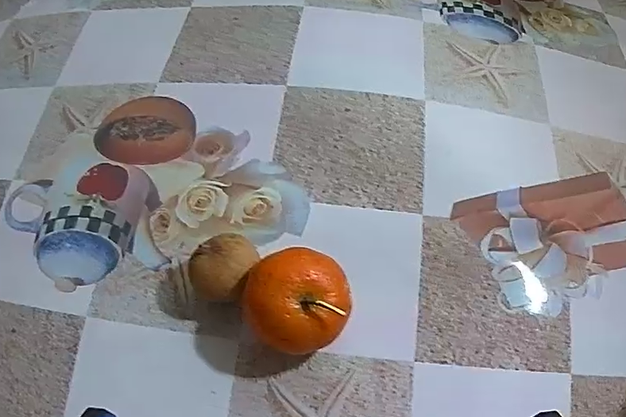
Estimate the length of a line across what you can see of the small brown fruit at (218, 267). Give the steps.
Actual size ≈ 2.8 cm
Opposite edges: (201, 301), (237, 233)
Size in pixels = √((237 − 201)² + (301 − 233)²) = 77 px
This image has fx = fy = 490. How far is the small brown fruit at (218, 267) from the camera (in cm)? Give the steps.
Depth = focal length × actual size / size in pixels = 490 × 2.8 / 77 = 17.8 cm
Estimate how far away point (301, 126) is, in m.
0.218
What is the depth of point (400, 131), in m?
0.215
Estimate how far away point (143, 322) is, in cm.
18.7
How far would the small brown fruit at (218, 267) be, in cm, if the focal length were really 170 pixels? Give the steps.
Depth = focal length × actual size / size in pixels = 170 × 2.8 / 77 = 6.2 cm
